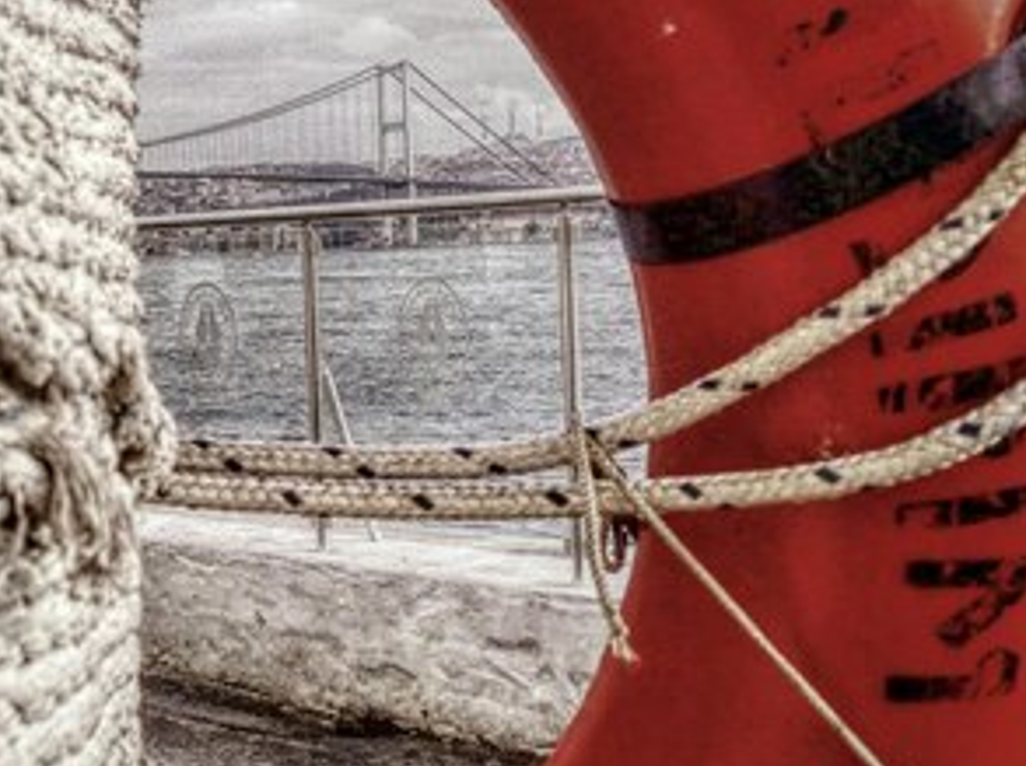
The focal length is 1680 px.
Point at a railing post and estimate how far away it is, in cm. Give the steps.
Position in the image: (569, 351)
Edges: (565, 211), (576, 578)
Span in the image = √((576 - 565)² + (578 - 211)²) = 367 px
True span ≈ 72.0 cm
Depth = focal length · true span / span in the image = 1680 · 72.0 / 367 = 329.6 cm
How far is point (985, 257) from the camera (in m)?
1.39
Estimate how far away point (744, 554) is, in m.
1.47
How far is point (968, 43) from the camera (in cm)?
136.5
